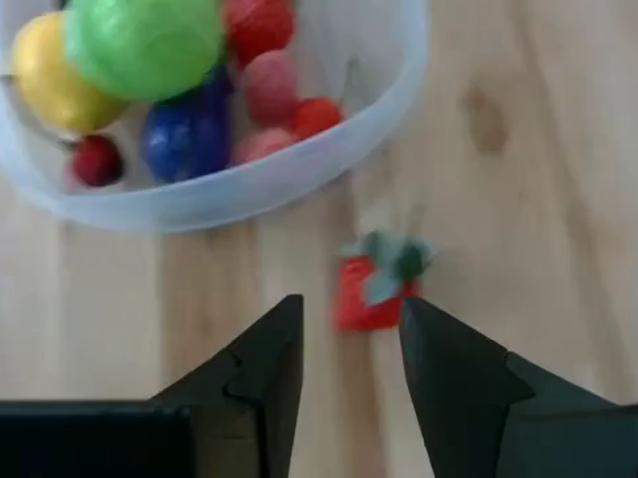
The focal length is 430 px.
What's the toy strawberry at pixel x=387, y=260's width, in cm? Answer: About 3.1 centimetres
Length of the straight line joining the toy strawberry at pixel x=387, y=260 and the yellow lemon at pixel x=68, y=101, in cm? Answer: About 13.0 centimetres
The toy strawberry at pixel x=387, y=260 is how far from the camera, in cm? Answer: About 16.9 centimetres
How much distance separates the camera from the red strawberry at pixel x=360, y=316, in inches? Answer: About 6.6 inches
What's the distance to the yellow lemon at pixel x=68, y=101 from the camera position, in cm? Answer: About 15.0 centimetres
